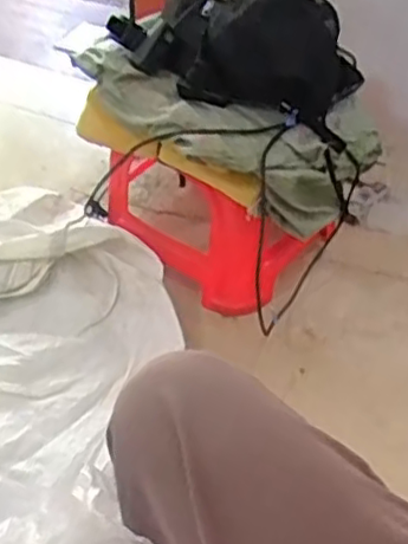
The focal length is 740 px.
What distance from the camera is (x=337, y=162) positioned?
0.948 m

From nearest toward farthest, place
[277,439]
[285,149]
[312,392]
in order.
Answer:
[277,439] → [285,149] → [312,392]

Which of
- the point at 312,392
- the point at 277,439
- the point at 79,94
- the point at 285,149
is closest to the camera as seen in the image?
the point at 277,439

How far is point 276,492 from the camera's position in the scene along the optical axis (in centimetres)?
39.2

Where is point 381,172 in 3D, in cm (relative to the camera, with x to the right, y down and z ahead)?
(32.3, -18.1, 134.3)

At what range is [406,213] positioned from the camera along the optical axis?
1.312 meters

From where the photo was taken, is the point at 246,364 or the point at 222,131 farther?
the point at 246,364

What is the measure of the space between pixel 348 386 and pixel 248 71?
444 millimetres

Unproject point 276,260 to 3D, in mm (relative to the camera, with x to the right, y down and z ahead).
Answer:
(107, -16, 1091)

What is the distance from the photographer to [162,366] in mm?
441

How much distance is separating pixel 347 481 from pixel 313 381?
626 mm

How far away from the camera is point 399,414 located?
3.271ft

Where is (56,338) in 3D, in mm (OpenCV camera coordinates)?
(-205, 93, 1036)

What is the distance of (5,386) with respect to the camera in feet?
3.197

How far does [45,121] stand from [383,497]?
1.112 metres

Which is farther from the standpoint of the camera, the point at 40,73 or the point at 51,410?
the point at 40,73

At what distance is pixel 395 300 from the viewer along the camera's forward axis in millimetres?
1158

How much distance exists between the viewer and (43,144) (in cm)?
136.7

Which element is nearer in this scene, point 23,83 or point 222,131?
point 222,131

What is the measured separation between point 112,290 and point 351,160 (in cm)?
39.4

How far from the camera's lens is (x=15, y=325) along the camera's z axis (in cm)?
108.1

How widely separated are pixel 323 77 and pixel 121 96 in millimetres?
256

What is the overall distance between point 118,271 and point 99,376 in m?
0.177
